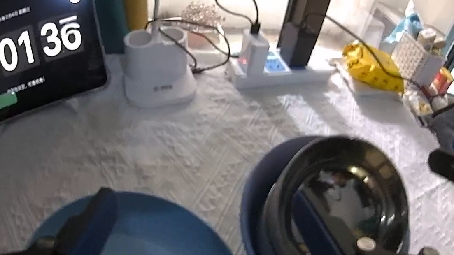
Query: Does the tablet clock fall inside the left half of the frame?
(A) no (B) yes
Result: (B) yes
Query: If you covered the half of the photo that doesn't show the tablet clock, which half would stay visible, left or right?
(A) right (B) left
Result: (B) left
